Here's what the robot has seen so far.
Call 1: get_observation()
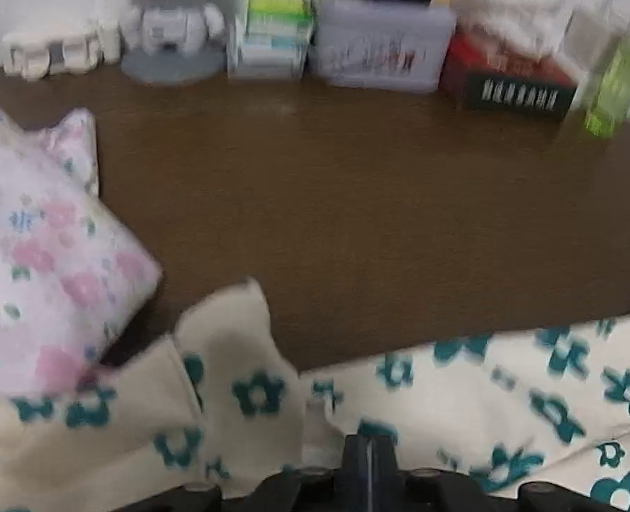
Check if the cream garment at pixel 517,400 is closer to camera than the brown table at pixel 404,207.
yes
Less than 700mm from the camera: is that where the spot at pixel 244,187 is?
yes
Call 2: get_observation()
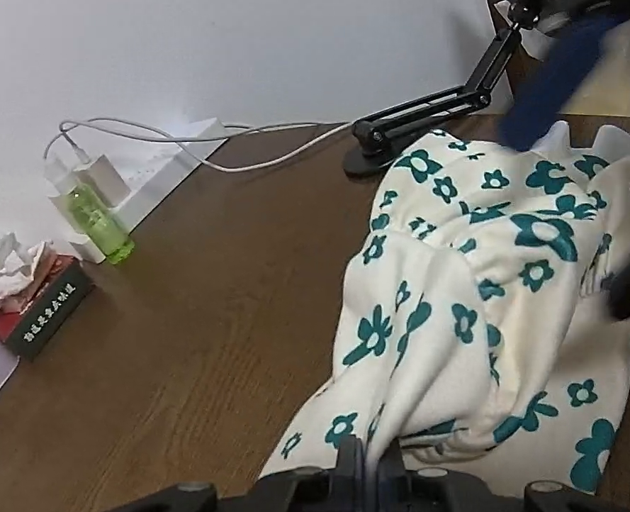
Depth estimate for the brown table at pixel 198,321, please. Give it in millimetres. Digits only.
344
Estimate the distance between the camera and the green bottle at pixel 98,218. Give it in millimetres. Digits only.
485
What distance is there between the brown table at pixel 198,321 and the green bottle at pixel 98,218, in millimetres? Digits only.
211
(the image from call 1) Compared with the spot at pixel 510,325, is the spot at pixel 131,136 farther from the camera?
yes
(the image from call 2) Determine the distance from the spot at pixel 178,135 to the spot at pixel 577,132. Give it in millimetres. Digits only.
463
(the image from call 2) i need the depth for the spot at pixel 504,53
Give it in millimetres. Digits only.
394
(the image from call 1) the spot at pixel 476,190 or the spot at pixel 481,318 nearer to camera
spot at pixel 481,318
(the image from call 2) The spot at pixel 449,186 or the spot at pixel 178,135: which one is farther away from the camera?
spot at pixel 178,135
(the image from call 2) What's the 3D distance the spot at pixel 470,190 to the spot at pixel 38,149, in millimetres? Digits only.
501
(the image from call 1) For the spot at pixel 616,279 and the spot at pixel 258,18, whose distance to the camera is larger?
spot at pixel 258,18
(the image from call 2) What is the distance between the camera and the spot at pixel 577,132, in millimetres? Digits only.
303
